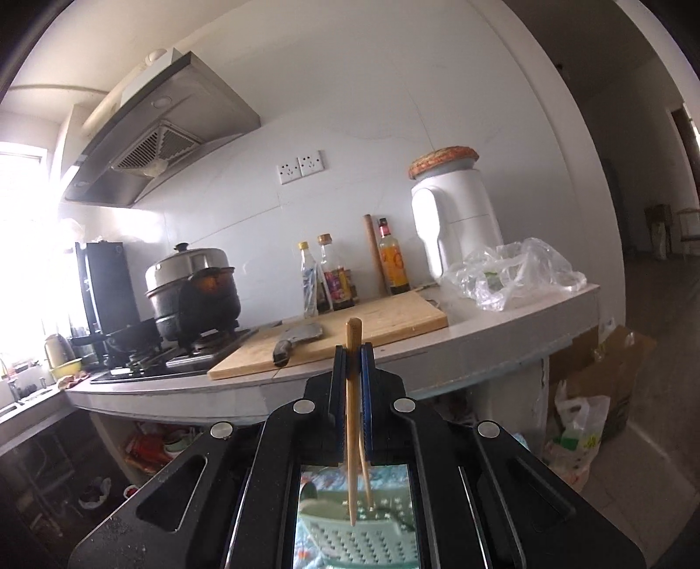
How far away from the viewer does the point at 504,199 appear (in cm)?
85.2

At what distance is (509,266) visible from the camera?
1.322 ft

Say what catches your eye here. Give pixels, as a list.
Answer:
- single chopstick (351, 420)

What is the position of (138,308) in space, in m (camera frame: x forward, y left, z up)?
(1.080, 1.172, -0.110)

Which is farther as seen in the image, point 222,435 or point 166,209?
point 166,209

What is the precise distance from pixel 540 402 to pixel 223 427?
1.899 feet

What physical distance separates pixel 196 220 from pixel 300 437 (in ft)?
3.866

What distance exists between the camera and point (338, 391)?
90 millimetres

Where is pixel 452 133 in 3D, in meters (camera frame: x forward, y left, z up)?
(0.840, -0.353, 0.577)

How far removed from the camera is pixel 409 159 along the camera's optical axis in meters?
0.868

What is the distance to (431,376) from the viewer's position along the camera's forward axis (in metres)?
0.377

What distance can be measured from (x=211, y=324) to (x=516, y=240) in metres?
1.042

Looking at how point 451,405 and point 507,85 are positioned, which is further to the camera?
point 507,85

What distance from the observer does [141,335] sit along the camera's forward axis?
27.02 inches

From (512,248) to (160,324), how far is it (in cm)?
88.1

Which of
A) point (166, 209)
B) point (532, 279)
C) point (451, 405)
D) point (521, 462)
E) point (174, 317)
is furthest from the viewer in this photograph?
point (166, 209)

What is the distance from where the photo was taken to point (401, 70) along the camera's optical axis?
32.27 inches

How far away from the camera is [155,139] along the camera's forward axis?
66.1cm
